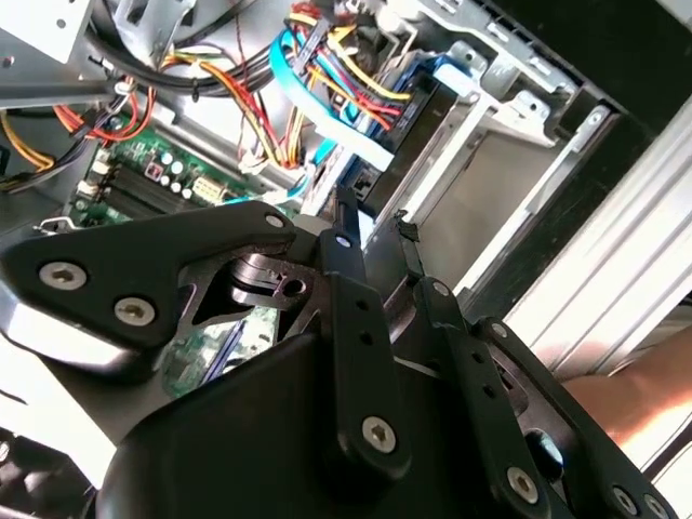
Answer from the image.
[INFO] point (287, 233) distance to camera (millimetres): 109
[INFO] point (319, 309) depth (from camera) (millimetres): 94
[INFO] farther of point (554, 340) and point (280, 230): point (554, 340)
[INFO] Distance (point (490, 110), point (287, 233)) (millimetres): 167
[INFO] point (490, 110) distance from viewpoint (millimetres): 228
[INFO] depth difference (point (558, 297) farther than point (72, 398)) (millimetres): 341
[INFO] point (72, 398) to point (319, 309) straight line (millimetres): 48
